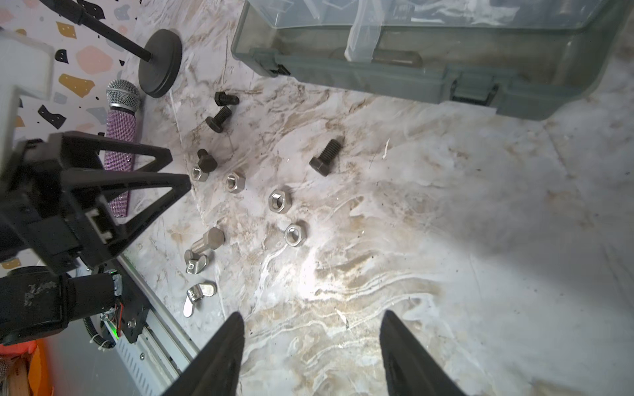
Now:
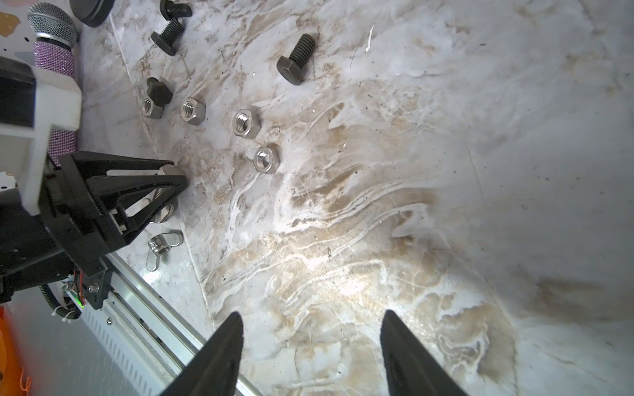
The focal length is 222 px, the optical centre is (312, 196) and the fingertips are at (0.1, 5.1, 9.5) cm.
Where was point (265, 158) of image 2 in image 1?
[295, 233]
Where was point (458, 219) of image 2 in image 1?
[460, 313]
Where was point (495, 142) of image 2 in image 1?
[491, 251]
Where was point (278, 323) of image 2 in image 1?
[298, 383]
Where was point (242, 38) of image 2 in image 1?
[280, 129]
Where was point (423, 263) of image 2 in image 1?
[430, 348]
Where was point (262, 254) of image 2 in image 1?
[286, 316]
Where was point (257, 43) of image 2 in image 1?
[292, 135]
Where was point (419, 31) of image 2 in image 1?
[427, 150]
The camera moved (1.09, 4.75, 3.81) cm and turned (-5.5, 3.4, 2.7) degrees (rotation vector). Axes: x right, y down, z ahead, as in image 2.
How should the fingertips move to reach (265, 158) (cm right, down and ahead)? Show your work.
Same point in image 1: (295, 233)
Lens distortion: small, but non-square pixels can throw off triangulation
Depth ≈ 21.0 cm
Right of the camera ≈ -4.4 cm
Down from the camera ≈ -3.3 cm
From the fingertips = (right, down, depth) - fingertips = (-4.4, -3.3, 21.0) - (0.1, 5.1, 9.5) = (-4.5, -8.4, 11.5) cm
Is that point where the fingertips would close? no
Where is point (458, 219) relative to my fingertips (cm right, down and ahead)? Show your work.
Same point in image 1: (460, 313)
Lens distortion: small, but non-square pixels can throw off triangulation
Depth ≈ 14.6 cm
Right of the camera = (x - centre x) · depth / focal length = (458 - 312) · 14.6 / 222 = 9.6 cm
Down from the camera = (y - centre y) · depth / focal length = (219 - 196) · 14.6 / 222 = 1.5 cm
From the fingertips = (right, down, depth) - fingertips = (9.6, 1.5, 14.6) - (0.1, 5.1, 9.5) = (9.5, -3.6, 5.1) cm
Is that point where the fingertips would close? no
